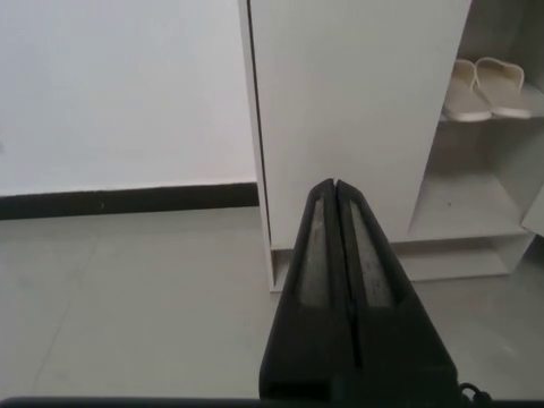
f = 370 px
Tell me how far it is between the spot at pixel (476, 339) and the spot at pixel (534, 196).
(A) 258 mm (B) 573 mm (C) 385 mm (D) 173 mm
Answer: A
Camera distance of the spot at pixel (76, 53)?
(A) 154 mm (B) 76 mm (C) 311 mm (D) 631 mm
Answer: D
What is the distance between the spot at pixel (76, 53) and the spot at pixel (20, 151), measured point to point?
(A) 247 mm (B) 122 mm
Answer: A
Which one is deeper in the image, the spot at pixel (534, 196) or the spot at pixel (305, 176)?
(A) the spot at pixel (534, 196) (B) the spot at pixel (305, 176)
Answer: A
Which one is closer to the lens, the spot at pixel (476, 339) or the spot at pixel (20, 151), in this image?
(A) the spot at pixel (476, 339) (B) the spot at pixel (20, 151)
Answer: A
